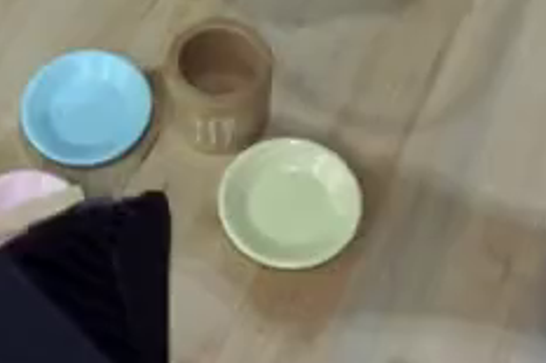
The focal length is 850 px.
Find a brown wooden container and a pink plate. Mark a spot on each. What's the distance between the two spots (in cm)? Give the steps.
Brown wooden container: pixel (216, 71), depth ≈ 48.9 cm
Pink plate: pixel (19, 186), depth ≈ 49.4 cm
Difference across the image ≈ 13.1 cm
Depth difference = 49.4 - 48.9 = 0.5 cm
Distance = sqrt(difference across the image^2 + depth difference^2) = sqrt(13.1^2 + 0.5^2) = 13.1 cm
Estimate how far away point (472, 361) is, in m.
0.444
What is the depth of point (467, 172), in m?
0.492
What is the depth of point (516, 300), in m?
0.457
